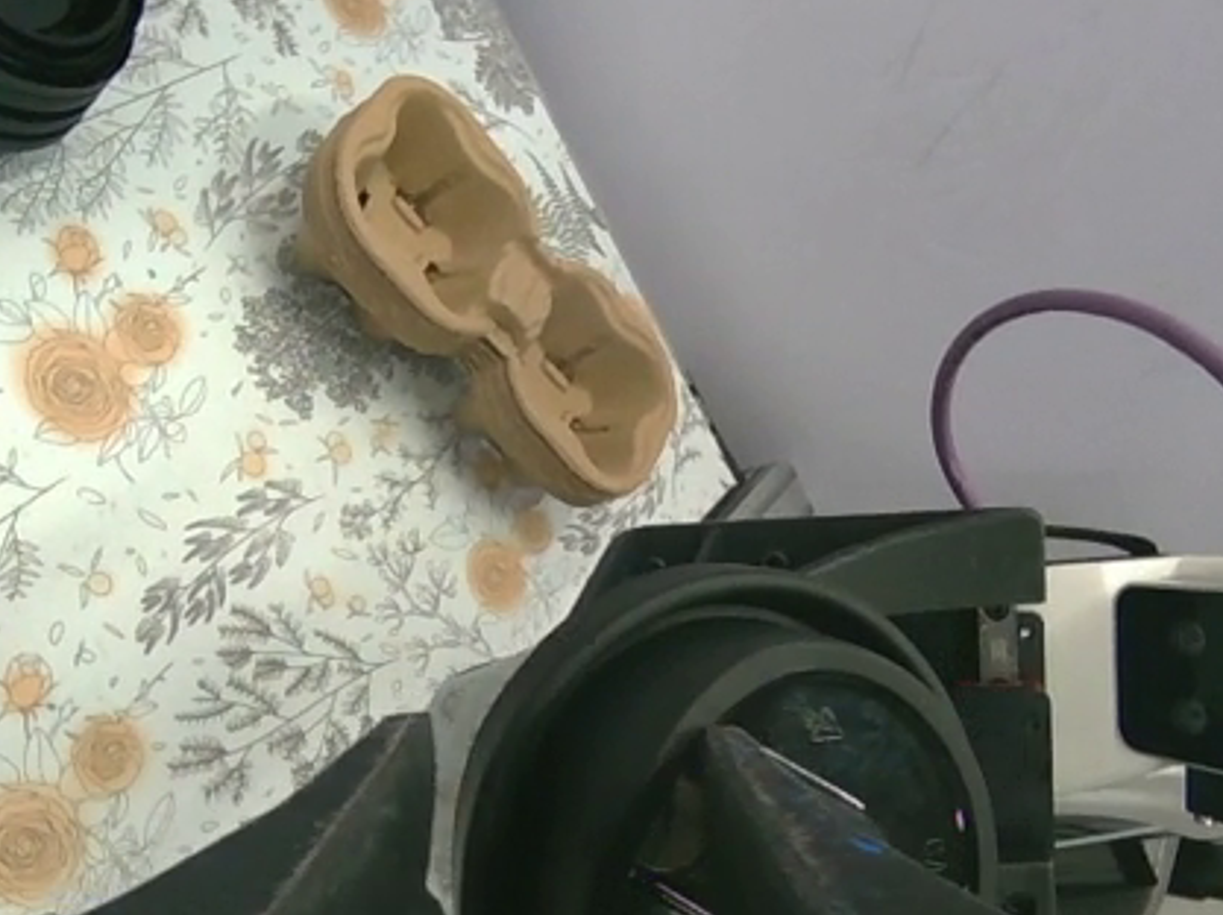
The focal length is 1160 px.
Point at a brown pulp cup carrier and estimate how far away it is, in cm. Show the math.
Position in the image: (414, 209)
Edges: (333, 134), (659, 459)
Size in the image = √((659 − 333)² + (459 − 134)²) = 460 px
Physical size ≈ 21.9 cm
Depth = focal length × physical size / size in the image = 1160 × 21.9 / 460 = 55.2 cm
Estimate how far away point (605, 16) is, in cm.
68.7
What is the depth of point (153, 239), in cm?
47.6
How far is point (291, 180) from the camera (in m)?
0.535
